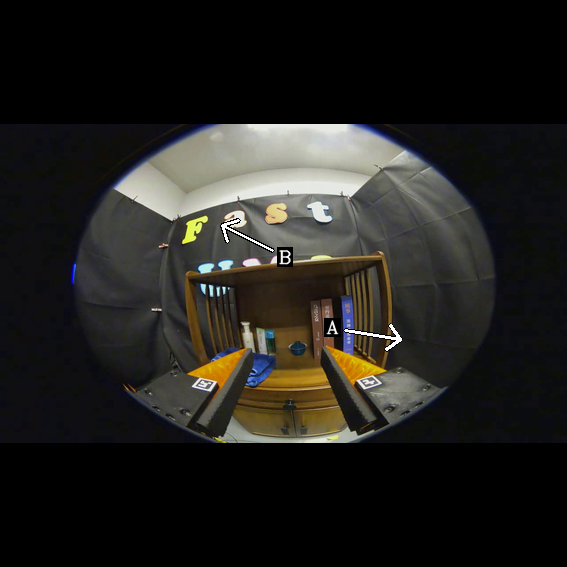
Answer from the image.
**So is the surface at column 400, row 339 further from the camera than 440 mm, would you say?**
yes

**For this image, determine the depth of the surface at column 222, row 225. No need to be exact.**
The camera is separated from the surface at column 222, row 225 by 1123 mm.

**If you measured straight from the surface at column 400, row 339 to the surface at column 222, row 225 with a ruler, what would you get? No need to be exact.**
The segment joining the surface at column 400, row 339 and the surface at column 222, row 225 has a length of 1777 mm.

